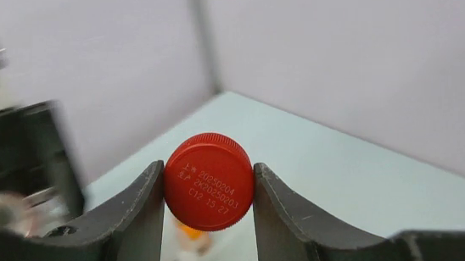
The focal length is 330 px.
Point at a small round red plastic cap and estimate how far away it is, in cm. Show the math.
Position in the image: (207, 174)
Endpoints: (208, 133), (208, 230)
Apparent span = 230 - 133 = 97 px
Physical span ≈ 4.1 cm
Distance from the camera = focal length × physical span / apparent span = 330 × 4.1 / 97 = 13.9 cm
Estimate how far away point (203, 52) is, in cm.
104.9
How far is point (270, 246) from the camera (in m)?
0.097
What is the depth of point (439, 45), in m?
0.581
